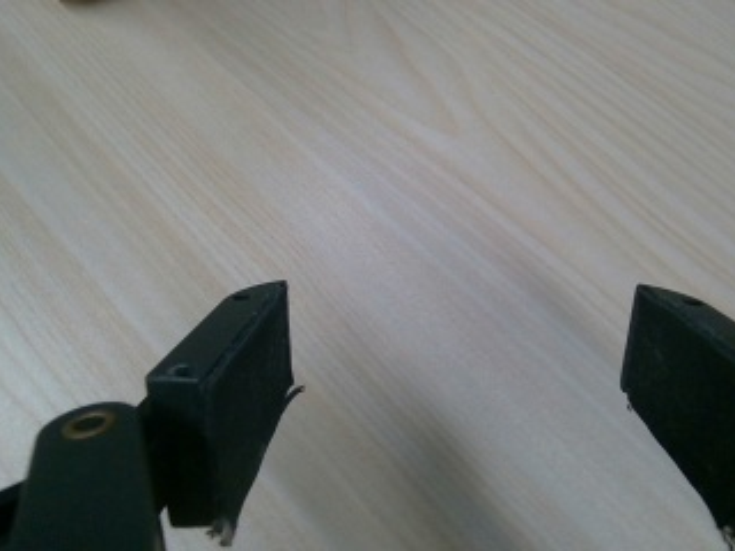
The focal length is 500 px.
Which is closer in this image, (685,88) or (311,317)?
(311,317)

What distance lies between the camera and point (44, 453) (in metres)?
0.06

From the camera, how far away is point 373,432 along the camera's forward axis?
147mm

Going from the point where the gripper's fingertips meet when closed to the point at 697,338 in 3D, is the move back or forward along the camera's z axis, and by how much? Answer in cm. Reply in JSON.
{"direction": "back", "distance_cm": 3.8}

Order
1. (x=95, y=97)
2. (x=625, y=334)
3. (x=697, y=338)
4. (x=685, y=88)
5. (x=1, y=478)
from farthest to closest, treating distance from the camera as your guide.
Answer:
(x=685, y=88) → (x=95, y=97) → (x=625, y=334) → (x=1, y=478) → (x=697, y=338)

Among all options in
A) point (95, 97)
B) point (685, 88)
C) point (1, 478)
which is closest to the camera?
point (1, 478)

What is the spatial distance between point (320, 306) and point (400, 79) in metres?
0.10

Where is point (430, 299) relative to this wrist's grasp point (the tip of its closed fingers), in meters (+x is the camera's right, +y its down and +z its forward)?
(0.003, 0.001, 0.053)

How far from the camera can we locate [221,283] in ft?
0.53

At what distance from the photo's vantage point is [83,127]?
18.0cm

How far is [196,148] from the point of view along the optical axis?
18.0 cm

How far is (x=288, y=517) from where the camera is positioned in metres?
0.14

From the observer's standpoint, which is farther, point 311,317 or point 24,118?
point 24,118

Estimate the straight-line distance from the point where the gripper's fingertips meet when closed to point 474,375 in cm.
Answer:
5.3

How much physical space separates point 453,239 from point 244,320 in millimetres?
105

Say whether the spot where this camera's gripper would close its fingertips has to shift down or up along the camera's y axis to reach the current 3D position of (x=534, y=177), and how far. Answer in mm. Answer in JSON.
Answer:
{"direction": "up", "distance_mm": 44}

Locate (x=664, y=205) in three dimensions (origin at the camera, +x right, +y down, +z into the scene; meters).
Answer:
(0.116, -0.027, 0.186)

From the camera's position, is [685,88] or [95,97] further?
[685,88]

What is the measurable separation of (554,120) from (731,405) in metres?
0.16

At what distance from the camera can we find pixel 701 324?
0.07 m

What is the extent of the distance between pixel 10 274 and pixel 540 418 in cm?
16.8

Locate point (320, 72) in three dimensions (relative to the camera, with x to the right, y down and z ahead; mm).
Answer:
(-18, -80, 197)

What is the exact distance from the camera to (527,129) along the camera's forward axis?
0.19m

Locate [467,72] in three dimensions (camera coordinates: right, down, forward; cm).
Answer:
(4.1, -8.4, 20.3)

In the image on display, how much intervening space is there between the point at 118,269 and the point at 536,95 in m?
0.17

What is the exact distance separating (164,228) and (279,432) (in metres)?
0.08

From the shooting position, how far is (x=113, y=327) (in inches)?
6.09
